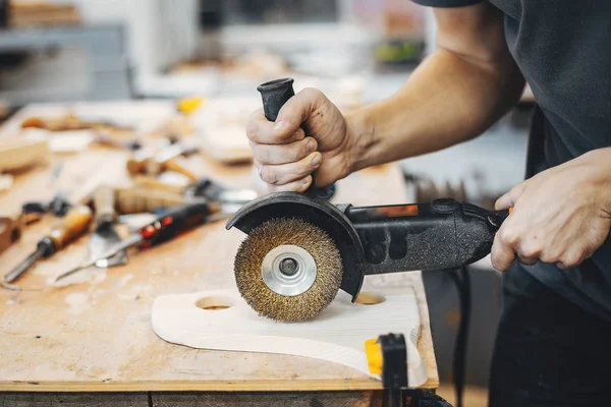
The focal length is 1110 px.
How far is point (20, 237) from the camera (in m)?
1.41
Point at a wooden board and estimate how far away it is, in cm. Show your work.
Position in the image: (291, 338)
Edges: (151, 317), (418, 336)
Apparent size = √((418 - 151)² + (336 - 317)²) = 268 px
Real size ≈ 27.1 cm
Distance from the camera = focal length · real size / apparent size = 1110 · 27.1 / 268 = 112.2 cm
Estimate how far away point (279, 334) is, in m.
1.11
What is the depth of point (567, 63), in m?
1.17
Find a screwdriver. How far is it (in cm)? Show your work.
Position in the image: (157, 230)
Edges: (55, 281), (216, 204)
Apparent size = √((216 - 55)² + (281 - 204)²) = 178 px
Real size ≈ 22.4 cm
Distance from the camera = focal length · real size / apparent size = 1110 · 22.4 / 178 = 139.7 cm
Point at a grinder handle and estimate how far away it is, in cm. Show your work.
Position in the image: (424, 234)
Edges: (360, 238), (497, 230)
Apparent size = √((497 - 360)² + (238 - 230)²) = 137 px
Real size ≈ 14.0 cm
Distance from the camera = focal length · real size / apparent size = 1110 · 14.0 / 137 = 113.4 cm
